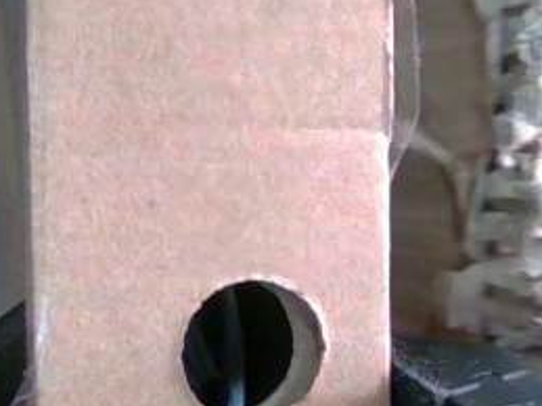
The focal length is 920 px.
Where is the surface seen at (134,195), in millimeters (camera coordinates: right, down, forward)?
(-19, -1, 125)

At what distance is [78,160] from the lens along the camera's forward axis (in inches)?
4.83

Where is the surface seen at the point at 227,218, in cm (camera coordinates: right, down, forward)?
(-0.7, 0.2, 12.9)

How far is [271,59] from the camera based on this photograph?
0.432ft

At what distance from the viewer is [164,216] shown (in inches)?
4.96

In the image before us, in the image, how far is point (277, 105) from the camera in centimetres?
13.2

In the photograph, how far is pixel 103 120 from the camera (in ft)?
0.406

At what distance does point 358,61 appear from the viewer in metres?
0.136

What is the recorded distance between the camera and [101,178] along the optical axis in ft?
0.405

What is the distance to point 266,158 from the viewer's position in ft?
0.430

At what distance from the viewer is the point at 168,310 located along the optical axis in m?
0.126
